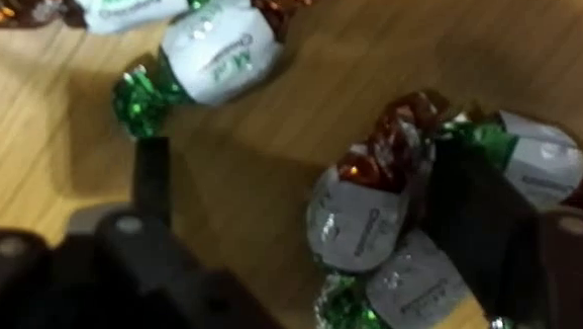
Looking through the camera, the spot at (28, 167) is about 6.6in away.
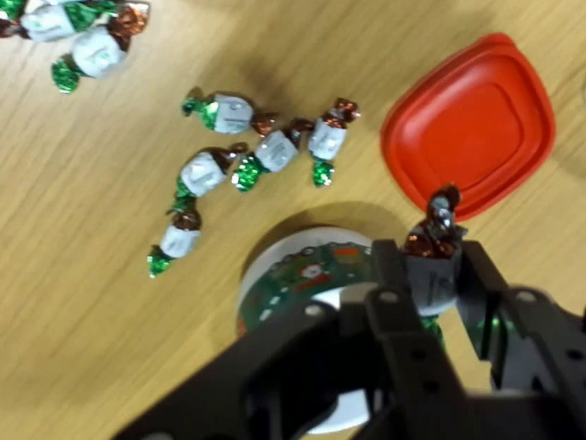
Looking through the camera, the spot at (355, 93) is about 12.4in away.
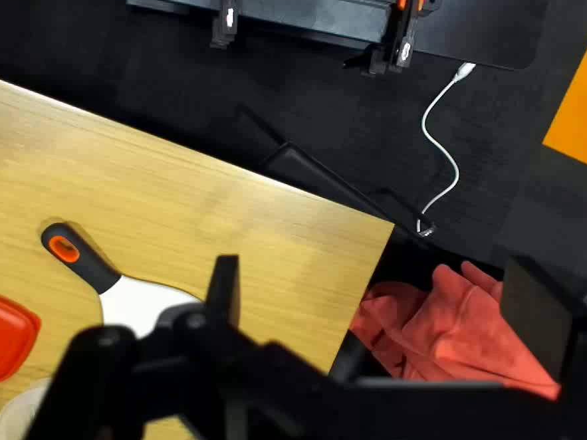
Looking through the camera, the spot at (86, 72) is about 48.2in away.
